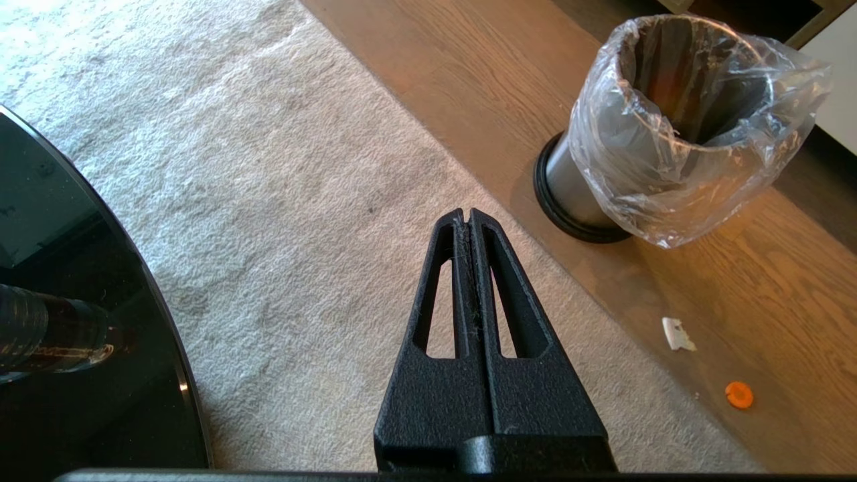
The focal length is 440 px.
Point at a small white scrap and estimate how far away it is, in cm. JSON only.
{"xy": [673, 330], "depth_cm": 74.7}
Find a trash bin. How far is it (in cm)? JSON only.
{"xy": [700, 99], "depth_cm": 59.1}
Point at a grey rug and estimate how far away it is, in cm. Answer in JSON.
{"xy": [278, 185], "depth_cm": 80.1}
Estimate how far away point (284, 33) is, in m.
0.910
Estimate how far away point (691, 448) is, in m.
0.687
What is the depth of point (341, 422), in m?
0.682
